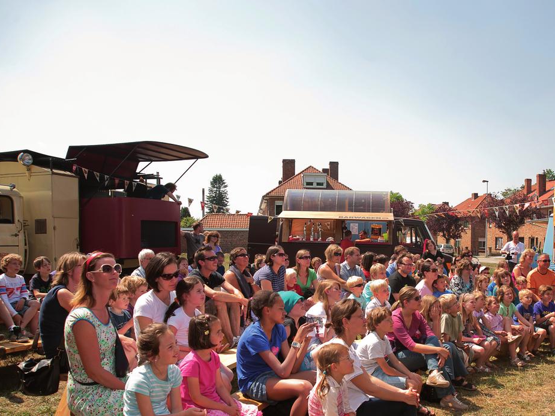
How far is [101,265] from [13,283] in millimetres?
4085

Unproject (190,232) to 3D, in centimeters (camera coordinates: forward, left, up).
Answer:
(1188, 228, -65)

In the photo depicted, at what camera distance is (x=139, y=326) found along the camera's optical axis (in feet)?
13.6

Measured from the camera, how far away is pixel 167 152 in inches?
451

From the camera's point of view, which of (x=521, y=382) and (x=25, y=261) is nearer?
(x=521, y=382)

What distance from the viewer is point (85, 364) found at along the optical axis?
9.79 ft

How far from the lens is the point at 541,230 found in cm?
4057

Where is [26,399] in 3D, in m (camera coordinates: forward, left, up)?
(4.88, 2.69, -2.05)

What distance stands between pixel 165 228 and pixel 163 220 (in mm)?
268

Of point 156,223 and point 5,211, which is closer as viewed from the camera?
point 5,211

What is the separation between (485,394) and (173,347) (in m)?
4.13

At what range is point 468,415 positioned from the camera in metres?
4.67

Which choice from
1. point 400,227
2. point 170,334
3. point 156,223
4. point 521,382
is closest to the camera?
point 170,334

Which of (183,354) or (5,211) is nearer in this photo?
(183,354)

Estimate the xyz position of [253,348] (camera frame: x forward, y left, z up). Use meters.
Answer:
(3.98, 0.21, -1.24)

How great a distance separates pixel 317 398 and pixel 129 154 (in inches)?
352

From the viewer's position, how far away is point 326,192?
608 inches

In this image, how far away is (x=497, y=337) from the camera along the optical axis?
21.2 feet

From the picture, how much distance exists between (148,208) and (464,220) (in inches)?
1860

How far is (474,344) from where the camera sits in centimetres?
619

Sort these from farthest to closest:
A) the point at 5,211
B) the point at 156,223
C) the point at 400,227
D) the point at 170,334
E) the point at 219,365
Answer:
the point at 400,227
the point at 156,223
the point at 5,211
the point at 219,365
the point at 170,334

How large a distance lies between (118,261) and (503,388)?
26.7 ft

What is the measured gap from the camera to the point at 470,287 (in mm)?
7909
